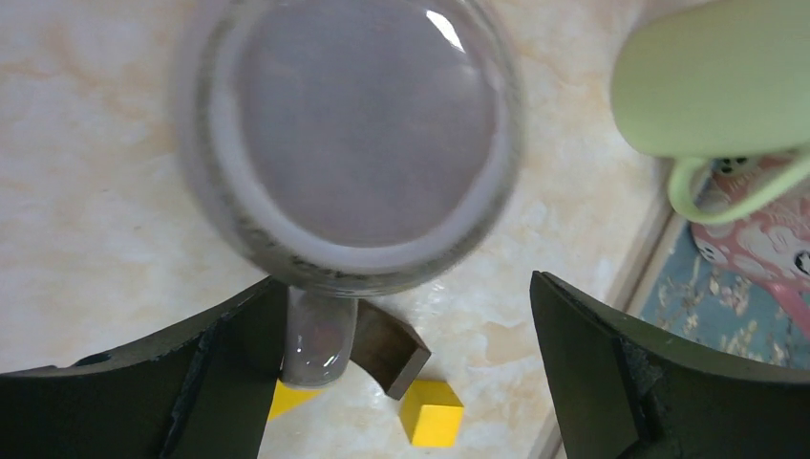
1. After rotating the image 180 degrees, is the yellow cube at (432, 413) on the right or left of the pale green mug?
right
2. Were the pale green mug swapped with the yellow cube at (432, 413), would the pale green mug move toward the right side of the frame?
no
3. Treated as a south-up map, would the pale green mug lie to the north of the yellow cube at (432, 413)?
no
